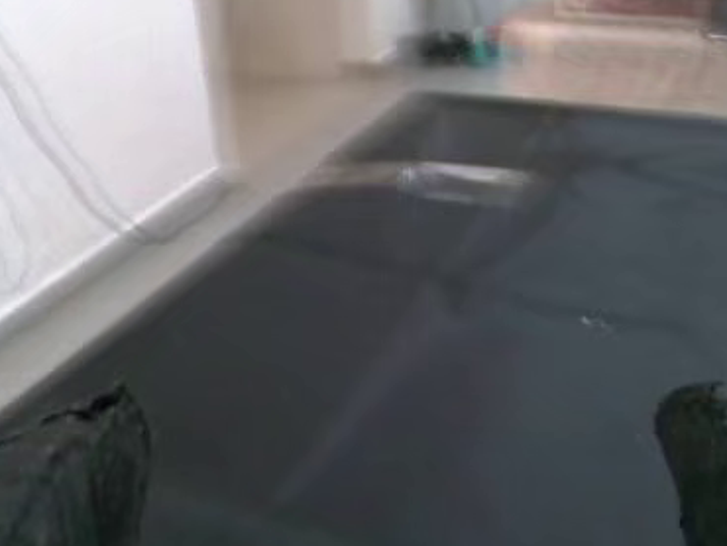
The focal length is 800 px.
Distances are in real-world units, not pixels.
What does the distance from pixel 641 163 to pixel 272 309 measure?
319 millimetres

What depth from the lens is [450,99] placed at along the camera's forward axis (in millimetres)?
773

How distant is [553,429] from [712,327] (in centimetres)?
11.9

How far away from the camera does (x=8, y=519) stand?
67 millimetres

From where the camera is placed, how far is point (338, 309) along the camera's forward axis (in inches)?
17.13

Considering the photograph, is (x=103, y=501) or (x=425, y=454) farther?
(x=425, y=454)

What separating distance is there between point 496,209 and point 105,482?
0.471 meters

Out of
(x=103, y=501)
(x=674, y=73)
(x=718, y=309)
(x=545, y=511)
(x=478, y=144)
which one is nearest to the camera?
(x=103, y=501)

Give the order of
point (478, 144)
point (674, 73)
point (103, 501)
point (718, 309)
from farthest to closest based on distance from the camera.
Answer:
point (674, 73) → point (478, 144) → point (718, 309) → point (103, 501)

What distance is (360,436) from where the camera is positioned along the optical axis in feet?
1.109

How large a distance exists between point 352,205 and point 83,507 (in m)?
0.484

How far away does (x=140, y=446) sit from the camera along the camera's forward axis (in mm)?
99

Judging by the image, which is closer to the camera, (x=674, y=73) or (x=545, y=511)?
(x=545, y=511)

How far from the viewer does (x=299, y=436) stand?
0.340 meters

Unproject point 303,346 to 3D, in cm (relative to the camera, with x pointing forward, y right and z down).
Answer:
(40.3, -3.0, 3.8)

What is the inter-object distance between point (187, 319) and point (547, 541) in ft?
0.764

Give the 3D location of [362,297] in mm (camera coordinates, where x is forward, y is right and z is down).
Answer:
(445, 0, 14)

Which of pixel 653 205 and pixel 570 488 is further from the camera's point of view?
pixel 653 205

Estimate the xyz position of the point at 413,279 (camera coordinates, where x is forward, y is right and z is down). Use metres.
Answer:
(0.460, 0.029, 0.005)

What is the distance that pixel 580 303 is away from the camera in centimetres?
42.6

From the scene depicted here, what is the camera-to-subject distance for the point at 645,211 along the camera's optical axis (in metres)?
0.527

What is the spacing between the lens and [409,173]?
1.977 feet

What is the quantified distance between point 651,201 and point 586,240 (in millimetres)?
77
